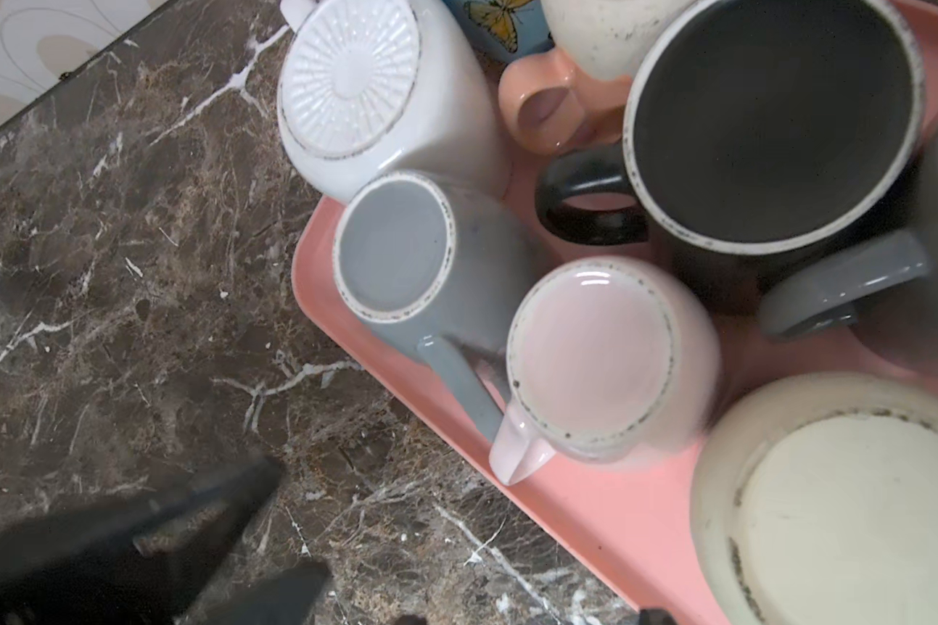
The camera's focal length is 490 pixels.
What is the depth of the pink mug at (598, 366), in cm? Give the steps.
True span ~ 5.9 cm
Edges: (582, 259), (614, 464)
Apparent span = sqrt((614 - 582)**2 + (464 - 259)**2) = 207 px
Distance = focal length * true span / apparent span = 490 * 5.9 / 207 = 14.0 cm
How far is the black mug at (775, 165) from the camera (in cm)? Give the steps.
True span ~ 7.7 cm
Edges: (648, 56), (849, 229)
Apparent span = sqrt((849 - 648)**2 + (229 - 56)**2) = 265 px
Distance = focal length * true span / apparent span = 490 * 7.7 / 265 = 14.2 cm
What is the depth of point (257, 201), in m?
0.343
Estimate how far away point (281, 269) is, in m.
0.331
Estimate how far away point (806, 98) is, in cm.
13.7
